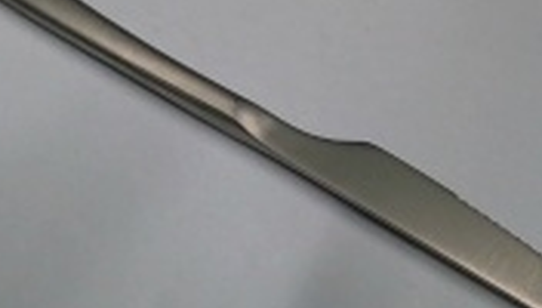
From the camera, how far is the spot at <4, 278>? Roughly is fine. Answer in a sentence. -> The depth of the spot at <4, 278> is 6 inches.
Report the depth value at the knife at <297, 152>. Roughly is fine. Answer in a sentence. -> The image puts the knife at <297, 152> at a depth of 7 inches.
Guess how far the spot at <454, 66> is from the lens. Roughly is fine. Answer in a sentence. -> The camera depth at the spot at <454, 66> is 9 inches.
The spot at <201, 229> vs the spot at <491, 106>: is the first one farther from the camera? Reply YES or NO. -> NO
I need the actual distance from the knife at <297, 152> to the spot at <491, 106>, not the on-screen one. Roughly is fine. Answer in a sentence. -> Measured in 3D, the distance from the knife at <297, 152> to the spot at <491, 106> is 3 inches.
What's the distance to the spot at <327, 210> from the camera position? Roughly is fine. Answer in a sentence. -> From the look of it, the spot at <327, 210> is 7 inches from the camera.
Are the camera and the spot at <475, 257> separated by more than 10 inches? Reply YES or NO. -> NO
